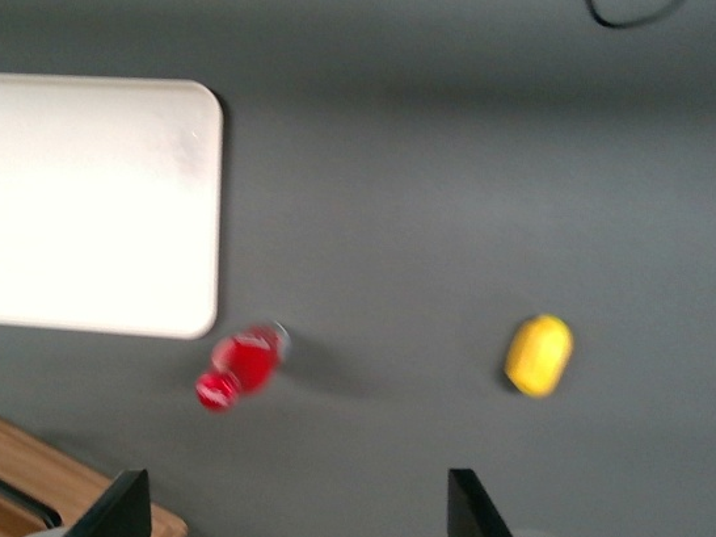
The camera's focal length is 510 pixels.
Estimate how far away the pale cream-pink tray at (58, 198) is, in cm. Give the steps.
True size ≈ 27.3 cm
Edges: (53, 328), (63, 76)
Size in the image = √((63 − 53)² + (328 − 76)²) = 252 px
Depth = focal length × true size / size in the image = 510 × 27.3 / 252 = 55.2 cm
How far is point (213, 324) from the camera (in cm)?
55.5
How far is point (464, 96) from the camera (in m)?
0.510
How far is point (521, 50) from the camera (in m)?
0.501
